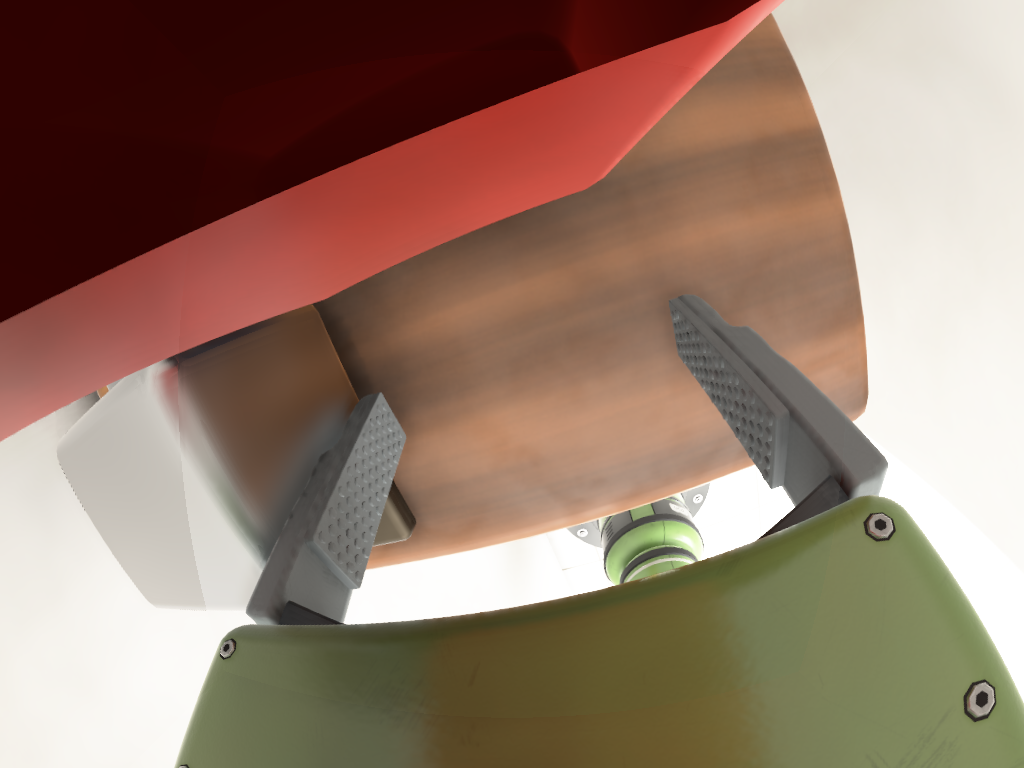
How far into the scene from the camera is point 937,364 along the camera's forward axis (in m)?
0.319

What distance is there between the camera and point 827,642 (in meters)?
0.027

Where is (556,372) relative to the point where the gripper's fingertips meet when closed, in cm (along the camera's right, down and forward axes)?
(1.2, -0.1, 2.3)

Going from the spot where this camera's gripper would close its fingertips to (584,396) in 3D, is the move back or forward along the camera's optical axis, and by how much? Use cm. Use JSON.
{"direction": "forward", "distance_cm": 2.6}

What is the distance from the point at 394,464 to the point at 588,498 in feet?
0.301

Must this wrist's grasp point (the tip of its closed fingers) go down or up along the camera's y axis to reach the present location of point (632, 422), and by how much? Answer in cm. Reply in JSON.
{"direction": "down", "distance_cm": 2.0}

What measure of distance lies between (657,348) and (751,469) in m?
1.086

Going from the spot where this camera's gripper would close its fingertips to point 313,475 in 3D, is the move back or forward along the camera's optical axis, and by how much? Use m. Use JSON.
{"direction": "back", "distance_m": 0.033}

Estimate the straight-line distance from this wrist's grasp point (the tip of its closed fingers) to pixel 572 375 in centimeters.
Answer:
3.0

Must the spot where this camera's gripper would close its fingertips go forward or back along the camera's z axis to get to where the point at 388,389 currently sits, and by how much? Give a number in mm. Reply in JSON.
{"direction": "forward", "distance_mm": 31}

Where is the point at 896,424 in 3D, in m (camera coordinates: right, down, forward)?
(0.549, 0.058, 0.429)

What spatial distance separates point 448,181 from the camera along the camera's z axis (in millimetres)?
28

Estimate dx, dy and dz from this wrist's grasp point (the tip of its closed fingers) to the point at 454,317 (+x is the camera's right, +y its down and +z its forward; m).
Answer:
(-0.028, -0.023, 0.019)

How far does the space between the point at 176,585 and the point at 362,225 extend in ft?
0.472

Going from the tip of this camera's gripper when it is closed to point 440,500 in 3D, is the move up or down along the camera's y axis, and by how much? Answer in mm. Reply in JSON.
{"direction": "down", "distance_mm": 59}

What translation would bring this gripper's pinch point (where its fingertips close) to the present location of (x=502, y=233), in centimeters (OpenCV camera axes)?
(-0.9, -5.3, 0.7)

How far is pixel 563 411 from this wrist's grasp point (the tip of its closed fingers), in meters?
0.036

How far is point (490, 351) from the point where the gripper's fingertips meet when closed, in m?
0.028

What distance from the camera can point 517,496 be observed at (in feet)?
0.624

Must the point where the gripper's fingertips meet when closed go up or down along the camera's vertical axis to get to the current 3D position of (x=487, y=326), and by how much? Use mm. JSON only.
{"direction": "up", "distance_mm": 19}
